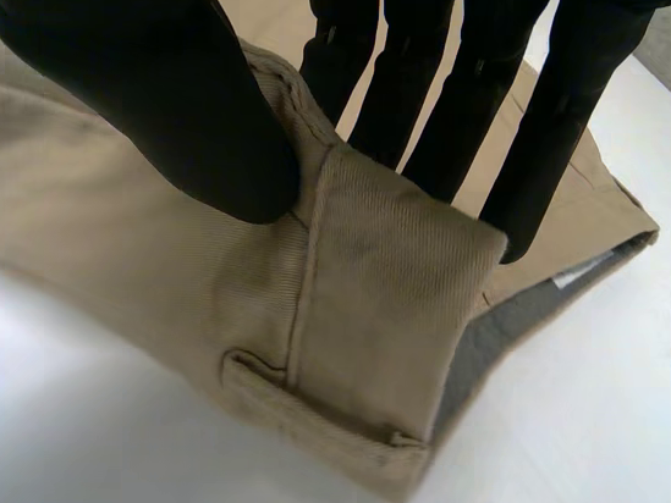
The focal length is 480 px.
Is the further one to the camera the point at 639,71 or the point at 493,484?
the point at 639,71

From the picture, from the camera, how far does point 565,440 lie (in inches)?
8.64

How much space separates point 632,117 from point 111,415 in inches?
20.63

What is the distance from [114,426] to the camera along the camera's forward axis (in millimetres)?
158

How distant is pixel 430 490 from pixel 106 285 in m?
0.141

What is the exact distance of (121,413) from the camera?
16.1 cm

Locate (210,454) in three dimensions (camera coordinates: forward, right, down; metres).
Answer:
(0.163, -0.042, 0.068)

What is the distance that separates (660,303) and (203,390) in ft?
0.941

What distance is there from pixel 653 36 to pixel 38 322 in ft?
2.239

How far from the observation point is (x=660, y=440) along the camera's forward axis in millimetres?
242

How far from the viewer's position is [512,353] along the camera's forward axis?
0.233 m

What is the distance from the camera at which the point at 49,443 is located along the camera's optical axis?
15.0 centimetres

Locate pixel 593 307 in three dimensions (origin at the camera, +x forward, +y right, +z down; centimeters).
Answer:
(27.2, 14.9, 3.2)

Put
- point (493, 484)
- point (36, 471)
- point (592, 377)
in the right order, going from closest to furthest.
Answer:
point (36, 471) < point (493, 484) < point (592, 377)

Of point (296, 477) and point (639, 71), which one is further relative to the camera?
point (639, 71)

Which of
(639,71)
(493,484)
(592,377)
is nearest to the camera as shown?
(493,484)

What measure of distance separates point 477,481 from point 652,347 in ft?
0.516

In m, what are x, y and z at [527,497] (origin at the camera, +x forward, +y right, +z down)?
(0.197, 0.080, 0.102)

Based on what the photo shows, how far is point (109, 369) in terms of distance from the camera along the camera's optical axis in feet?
0.546

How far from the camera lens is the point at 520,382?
226mm

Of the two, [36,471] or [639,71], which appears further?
[639,71]

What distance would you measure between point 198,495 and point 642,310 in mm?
271

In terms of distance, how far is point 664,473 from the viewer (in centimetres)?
23.2
